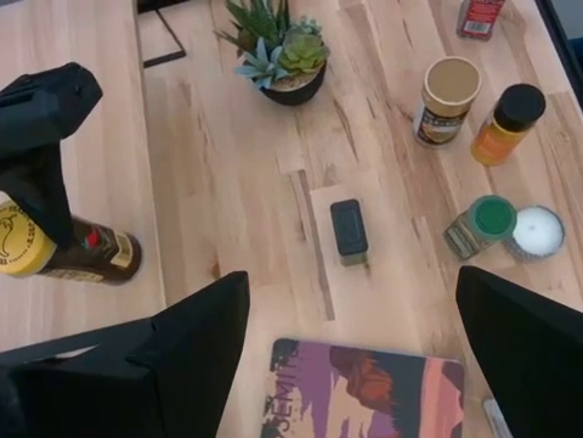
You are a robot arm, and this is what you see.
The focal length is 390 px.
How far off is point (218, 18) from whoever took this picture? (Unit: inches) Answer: approximately 24 inches
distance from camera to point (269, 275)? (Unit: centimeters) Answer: approximately 49 centimeters
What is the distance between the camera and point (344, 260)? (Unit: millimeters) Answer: approximately 470 millimeters
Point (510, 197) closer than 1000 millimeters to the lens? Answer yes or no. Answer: yes
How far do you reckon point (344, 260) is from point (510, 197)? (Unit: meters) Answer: approximately 0.22 meters
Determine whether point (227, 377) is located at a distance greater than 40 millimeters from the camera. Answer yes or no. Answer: yes
